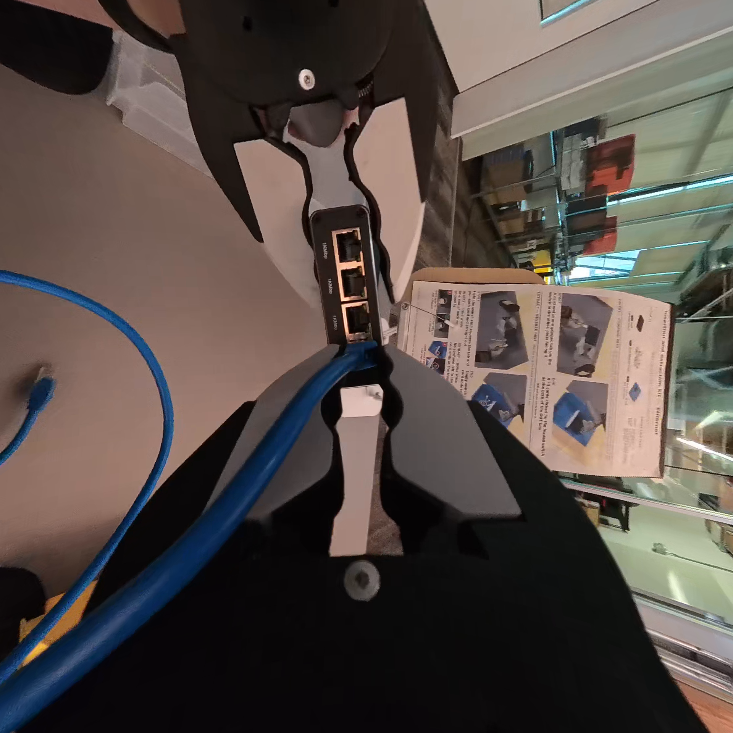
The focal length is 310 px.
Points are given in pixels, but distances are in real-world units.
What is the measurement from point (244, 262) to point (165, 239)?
0.099 m

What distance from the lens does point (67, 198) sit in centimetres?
28.0

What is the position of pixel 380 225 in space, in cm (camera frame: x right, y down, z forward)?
(0.7, -6.9, 15.0)

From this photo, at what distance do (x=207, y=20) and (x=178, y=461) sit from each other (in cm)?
39.3

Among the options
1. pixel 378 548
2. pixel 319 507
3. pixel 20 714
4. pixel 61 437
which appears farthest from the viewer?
pixel 378 548

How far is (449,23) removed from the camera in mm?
2364

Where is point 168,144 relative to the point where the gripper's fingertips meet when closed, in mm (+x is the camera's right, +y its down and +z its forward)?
(-210, -231, 185)

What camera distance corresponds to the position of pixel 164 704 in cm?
3.9

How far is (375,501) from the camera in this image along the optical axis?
2080 mm

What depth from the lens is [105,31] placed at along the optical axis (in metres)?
0.285

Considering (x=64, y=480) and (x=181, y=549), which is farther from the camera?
(x=64, y=480)

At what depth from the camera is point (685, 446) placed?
13.693 ft

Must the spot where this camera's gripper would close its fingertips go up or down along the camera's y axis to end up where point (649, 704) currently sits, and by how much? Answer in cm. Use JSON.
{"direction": "down", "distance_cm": 5.1}

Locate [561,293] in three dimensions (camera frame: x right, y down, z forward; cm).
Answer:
(30.3, -11.4, 47.9)

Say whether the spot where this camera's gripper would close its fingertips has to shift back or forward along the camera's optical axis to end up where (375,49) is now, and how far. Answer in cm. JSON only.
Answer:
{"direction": "back", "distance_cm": 3.4}

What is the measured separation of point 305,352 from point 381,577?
1.621 feet

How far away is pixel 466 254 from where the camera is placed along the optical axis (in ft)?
11.448

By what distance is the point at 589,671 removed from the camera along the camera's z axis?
0.135 feet

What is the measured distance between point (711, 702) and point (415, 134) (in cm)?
332.8

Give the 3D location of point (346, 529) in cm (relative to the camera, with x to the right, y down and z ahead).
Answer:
(-4.2, 34.5, 65.1)

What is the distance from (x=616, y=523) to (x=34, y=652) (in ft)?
20.374

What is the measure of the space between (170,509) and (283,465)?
2.4 centimetres

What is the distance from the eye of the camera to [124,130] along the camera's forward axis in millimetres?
312

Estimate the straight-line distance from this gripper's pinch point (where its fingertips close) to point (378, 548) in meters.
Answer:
2.387

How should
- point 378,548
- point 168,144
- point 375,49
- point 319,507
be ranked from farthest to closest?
point 378,548 > point 168,144 > point 375,49 > point 319,507

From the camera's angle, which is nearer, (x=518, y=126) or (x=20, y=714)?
(x=20, y=714)

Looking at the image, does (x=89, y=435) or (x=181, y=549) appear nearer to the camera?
(x=181, y=549)
